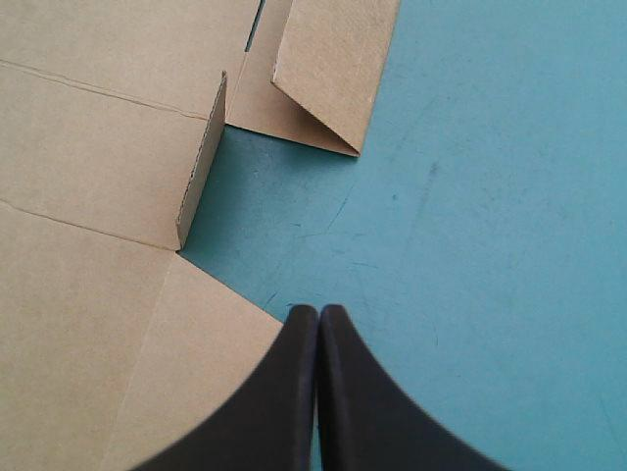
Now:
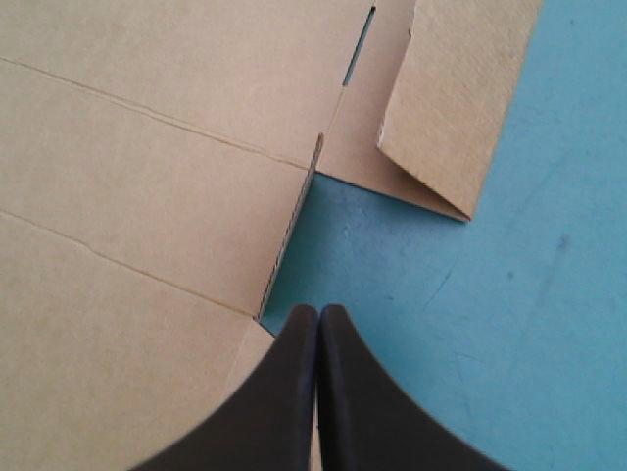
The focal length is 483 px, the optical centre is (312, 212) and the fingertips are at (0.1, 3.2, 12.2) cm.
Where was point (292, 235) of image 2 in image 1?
[208, 179]
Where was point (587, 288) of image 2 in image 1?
[454, 202]
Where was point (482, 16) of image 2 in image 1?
out of view
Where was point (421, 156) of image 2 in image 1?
[311, 94]
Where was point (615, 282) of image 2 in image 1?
[476, 195]
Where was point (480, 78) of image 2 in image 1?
[357, 36]
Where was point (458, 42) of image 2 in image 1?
[336, 4]
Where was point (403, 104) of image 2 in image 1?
[292, 49]
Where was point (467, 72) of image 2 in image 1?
[345, 29]
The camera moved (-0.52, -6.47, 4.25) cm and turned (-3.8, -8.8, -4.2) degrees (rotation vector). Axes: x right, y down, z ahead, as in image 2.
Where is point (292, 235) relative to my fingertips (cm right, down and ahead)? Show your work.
Match in image 1: (208, 179)
Lens distortion: small
Without the rotation = (208, 179) rotated by (3.8, 8.8, 4.2) degrees = (287, 143)
Shift in y = 143 - 235 = -92 px
Pixels from centre = 143 - 212 = -69 px
Depth = (focal length * move down - pixels from centre * move ahead) / shift = (483 * (-6.47) - (-69) * 4.25) / (-92) = (-3125.01 - (-293.25)) / (-92) = -2831.76 / (-92) = 30.8 cm
Right of the camera = (x - centre x) * depth / focal length = (292 - 312) * 30.8 / 483 = -1.3 cm
Down from the camera = (y - centre y) * depth / focal length = (235 - 212) * 30.8 / 483 = 1.5 cm
From the fingertips = (right, down, depth) - fingertips = (-1.3, 1.5, 30.8) - (0.1, 3.2, 12.2) = (-1.4, -1.7, 18.6) cm
If I closed now, would that point be between the fingertips? no
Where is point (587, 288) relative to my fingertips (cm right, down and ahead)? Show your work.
Match in image 1: (454, 202)
Lens distortion: small
Without the rotation = (454, 202) rotated by (3.8, 8.8, 4.2) degrees = (541, 182)
Shift in y = 182 - 288 = -106 px
Pixels from centre = 182 - 212 = -30 px
Depth = (focal length * move down - pixels from centre * move ahead) / shift = (483 * (-6.47) - (-30) * 4.25) / (-106) = (-3125.01 - (-127.5)) / (-106) = -2997.51 / (-106) = 28.3 cm
Right of the camera ≈ 15.9 cm
Down from the camera ≈ 4.4 cm
From the fingertips = (right, down, depth) - fingertips = (15.9, 4.4, 28.3) - (0.1, 3.2, 12.2) = (15.8, 1.2, 16.1) cm
If I closed now, would that point be between the fingertips? no
